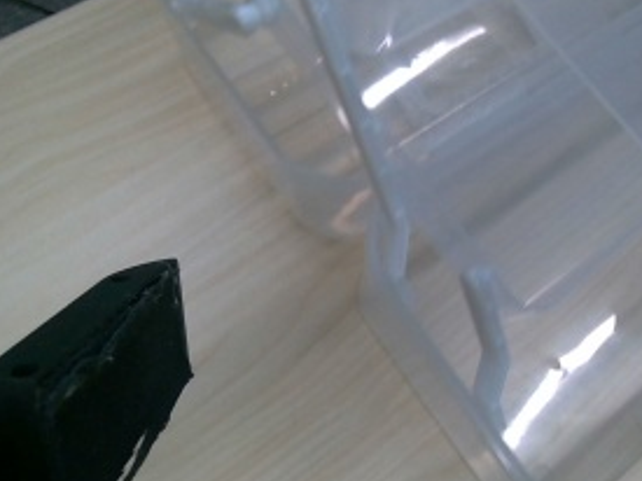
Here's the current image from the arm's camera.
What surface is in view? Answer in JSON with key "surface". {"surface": "pale wood-grain tabletop"}
Tell me how far into the scene the box wall seen at (533,127) sits, measured from the camera. Somewhere near 0.316 metres.
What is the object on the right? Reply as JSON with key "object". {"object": "clear plastic container"}
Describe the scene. A clear plastic container with raised walls and tabs sits on a pale wood-grain surface, with bright light reflecting off it. A black, angular gripper finger with worn edges reaches in from the lower left.
